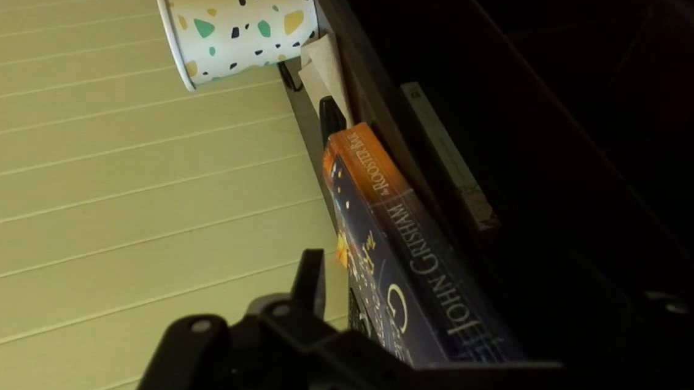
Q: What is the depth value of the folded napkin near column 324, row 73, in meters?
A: From the lens, the folded napkin near column 324, row 73 is about 0.321 meters away.
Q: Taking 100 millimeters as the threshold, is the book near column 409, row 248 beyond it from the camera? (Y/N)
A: Y
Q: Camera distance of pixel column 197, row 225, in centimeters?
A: The camera sees pixel column 197, row 225 at a depth of 55.8 centimeters.
